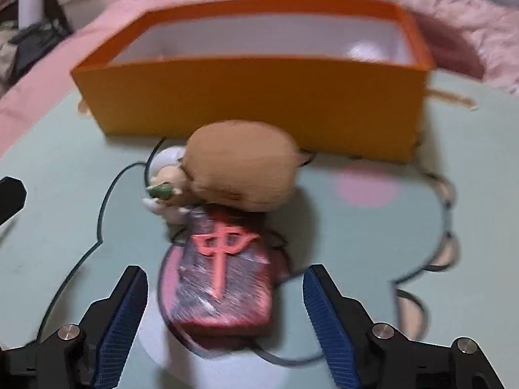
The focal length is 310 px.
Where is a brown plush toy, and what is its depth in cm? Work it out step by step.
Location: (239, 164)
Endpoints: (186, 152), (295, 175)
Size in pixels = √((295 − 186)² + (175 − 152)²) = 111 px
True size ≈ 4.8 cm
Depth = focal length × true size / size in pixels = 310 × 4.8 / 111 = 13.4 cm
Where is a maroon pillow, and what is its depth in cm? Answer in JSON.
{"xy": [466, 61], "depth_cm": 22.5}
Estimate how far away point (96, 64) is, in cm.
22.1
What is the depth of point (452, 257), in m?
0.123
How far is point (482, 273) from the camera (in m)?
0.112
